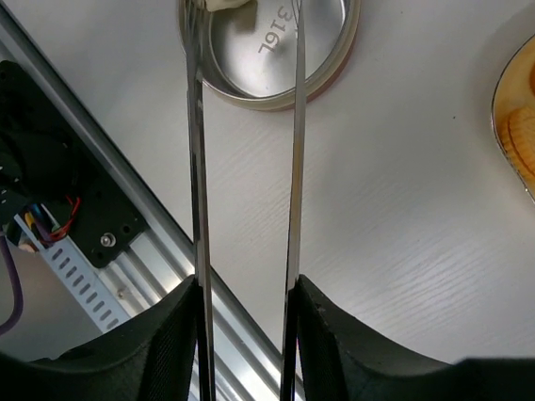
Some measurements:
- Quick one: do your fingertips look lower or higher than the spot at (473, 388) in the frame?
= Higher
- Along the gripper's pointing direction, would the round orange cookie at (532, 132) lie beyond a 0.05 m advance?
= Yep
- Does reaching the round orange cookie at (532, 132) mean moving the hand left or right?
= right
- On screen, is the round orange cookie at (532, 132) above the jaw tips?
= Yep
